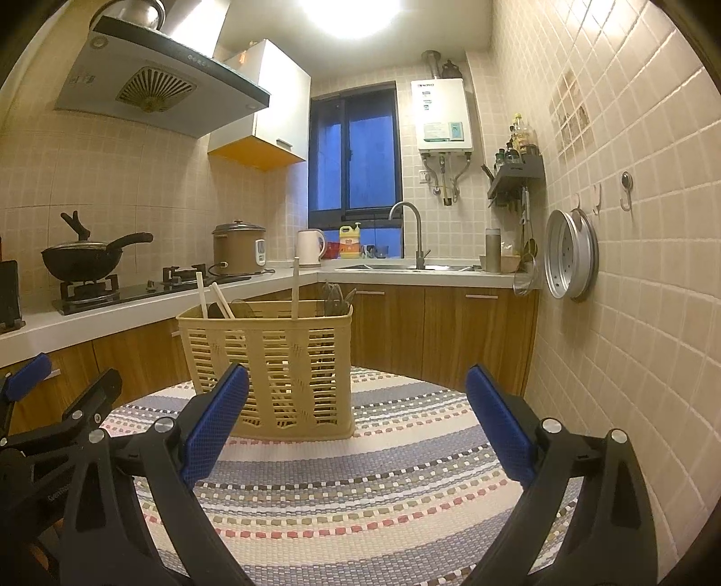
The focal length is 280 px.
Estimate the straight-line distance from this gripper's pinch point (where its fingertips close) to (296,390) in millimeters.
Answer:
162

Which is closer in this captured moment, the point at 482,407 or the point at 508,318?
the point at 482,407

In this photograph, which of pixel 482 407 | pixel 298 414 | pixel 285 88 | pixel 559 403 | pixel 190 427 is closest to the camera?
pixel 190 427

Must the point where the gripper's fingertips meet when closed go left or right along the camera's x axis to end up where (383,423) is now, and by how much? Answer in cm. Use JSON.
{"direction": "right", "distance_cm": 2.7}

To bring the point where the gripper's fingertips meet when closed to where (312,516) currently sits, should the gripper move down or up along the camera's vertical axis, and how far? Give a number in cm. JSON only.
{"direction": "down", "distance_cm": 14.9}

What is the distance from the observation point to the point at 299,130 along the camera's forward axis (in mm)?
1489

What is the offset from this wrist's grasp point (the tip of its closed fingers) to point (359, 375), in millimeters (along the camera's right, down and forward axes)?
(-2, 94, 303)

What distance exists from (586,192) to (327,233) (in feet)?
5.561

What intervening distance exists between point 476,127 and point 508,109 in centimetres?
27.2

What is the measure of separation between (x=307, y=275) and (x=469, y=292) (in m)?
0.722

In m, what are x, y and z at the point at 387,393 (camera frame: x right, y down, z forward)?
(0.039, 0.142, 0.377)

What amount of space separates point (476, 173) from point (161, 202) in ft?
5.787

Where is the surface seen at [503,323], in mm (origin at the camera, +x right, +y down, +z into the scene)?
(617, 129, 1080)

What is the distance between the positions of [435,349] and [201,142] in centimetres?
162.3

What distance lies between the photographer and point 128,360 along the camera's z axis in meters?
0.463

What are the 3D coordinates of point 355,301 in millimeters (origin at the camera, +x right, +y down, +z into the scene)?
(-23, 35, 1297)

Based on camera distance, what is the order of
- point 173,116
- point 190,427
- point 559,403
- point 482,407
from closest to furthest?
point 190,427 → point 482,407 → point 559,403 → point 173,116

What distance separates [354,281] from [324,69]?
1.734m

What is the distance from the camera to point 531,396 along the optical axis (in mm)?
979

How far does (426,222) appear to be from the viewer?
1.685 meters

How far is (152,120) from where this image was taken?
2.671 feet

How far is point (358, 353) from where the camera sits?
1336 mm

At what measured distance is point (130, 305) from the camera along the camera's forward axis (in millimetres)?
481

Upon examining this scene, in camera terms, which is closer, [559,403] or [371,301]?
[559,403]

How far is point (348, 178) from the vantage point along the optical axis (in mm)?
1903

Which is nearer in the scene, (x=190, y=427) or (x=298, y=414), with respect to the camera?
(x=190, y=427)

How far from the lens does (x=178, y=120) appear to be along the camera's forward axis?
908mm
